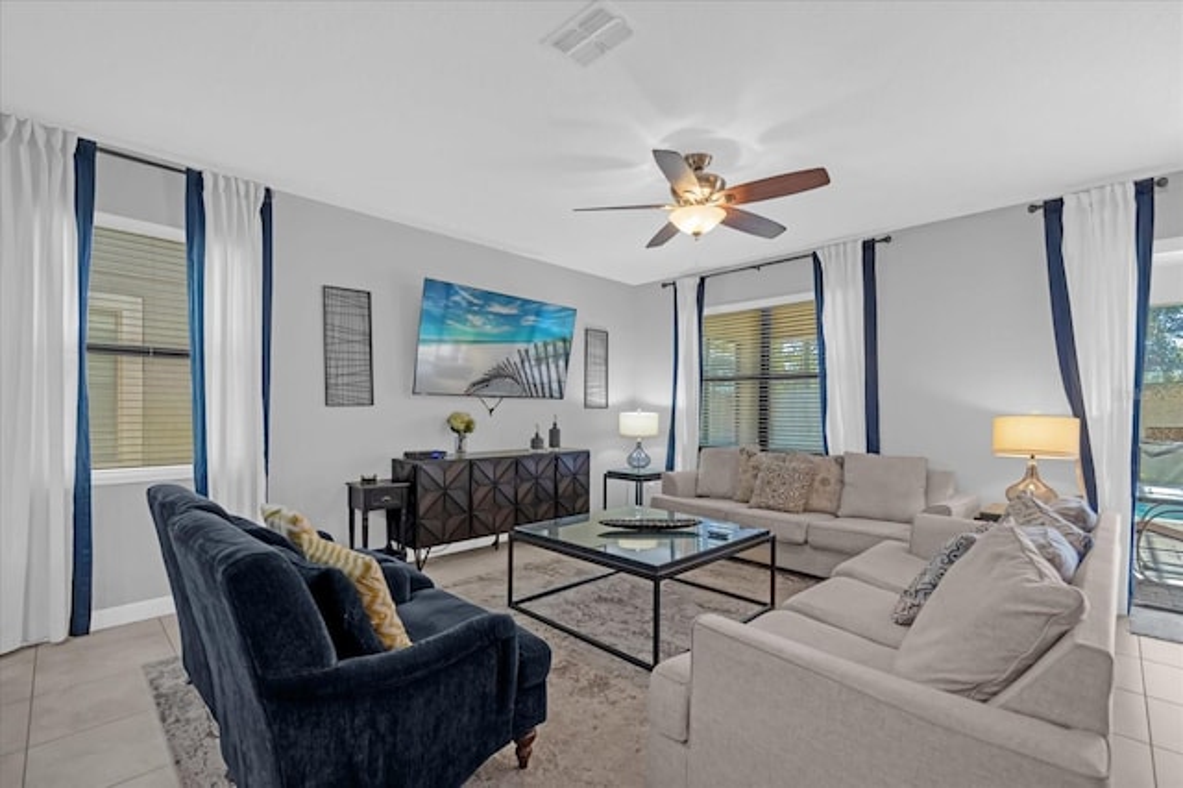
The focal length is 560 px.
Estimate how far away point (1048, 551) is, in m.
1.856
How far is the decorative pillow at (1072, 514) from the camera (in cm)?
245.3
